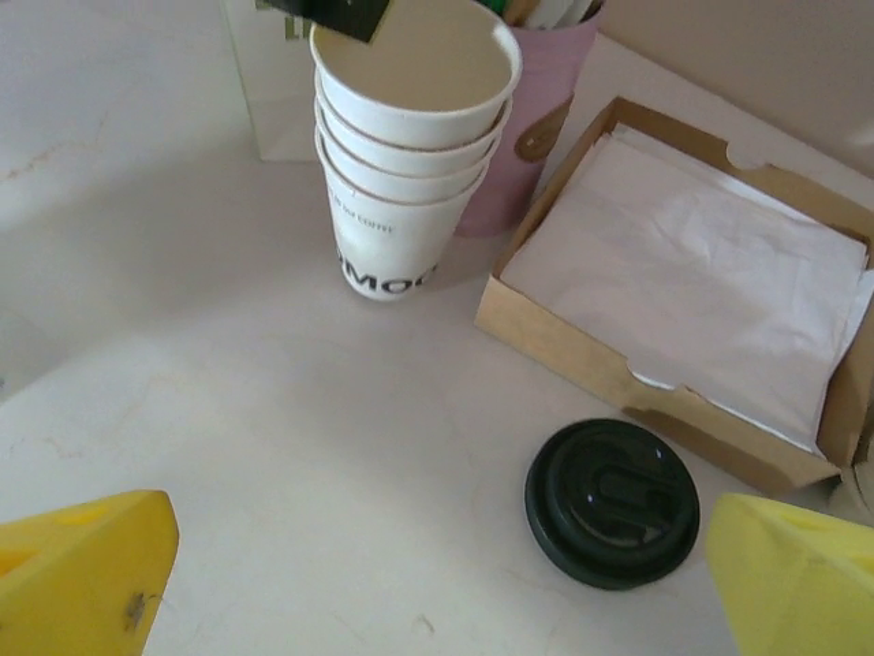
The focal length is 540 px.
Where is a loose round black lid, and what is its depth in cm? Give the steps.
Location: (613, 502)
Endpoints: (553, 563), (668, 447)
Size in the image = sqrt((668 - 553)**2 + (563 - 447)**2) = 163 px
Real size ~ 8.9 cm
Distance from the camera = focal length * real size / size in the image = 540 * 8.9 / 163 = 29.5 cm
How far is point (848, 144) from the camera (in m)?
0.483
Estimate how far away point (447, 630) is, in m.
0.263
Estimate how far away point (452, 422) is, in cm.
31.9
